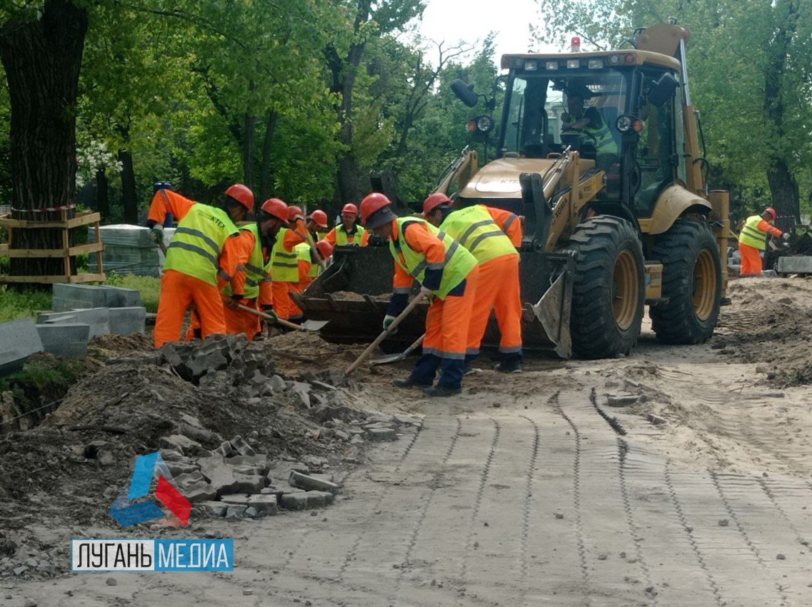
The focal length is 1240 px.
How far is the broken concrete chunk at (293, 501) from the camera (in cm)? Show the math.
Endpoints: (279, 501), (306, 501)
Real size ~ 15.1 cm
Size in pixels = 306 - 279 = 27 px
Depth = focal length * real size / size in pixels = 1240 * 15.1 / 27 = 693.5 cm
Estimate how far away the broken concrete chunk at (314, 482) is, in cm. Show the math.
Endpoints: (289, 477), (339, 491)
Real size ~ 30.0 cm
Size in pixels = sqrt((339 - 289)**2 + (491 - 477)**2) = 52 px
Depth = focal length * real size / size in pixels = 1240 * 30.0 / 52 = 715.4 cm
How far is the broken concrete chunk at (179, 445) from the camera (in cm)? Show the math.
Endpoints: (161, 439), (204, 450)
Real size ~ 27.3 cm
Size in pixels = sqrt((204 - 161)**2 + (450 - 439)**2) = 44 px
Depth = focal length * real size / size in pixels = 1240 * 27.3 / 44 = 769.4 cm
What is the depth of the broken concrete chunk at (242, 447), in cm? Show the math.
Endpoints: (233, 437), (252, 456)
Real size ~ 16.7 cm
Size in pixels = sqrt((252 - 233)**2 + (456 - 437)**2) = 27 px
Depth = focal length * real size / size in pixels = 1240 * 16.7 / 27 = 767.0 cm
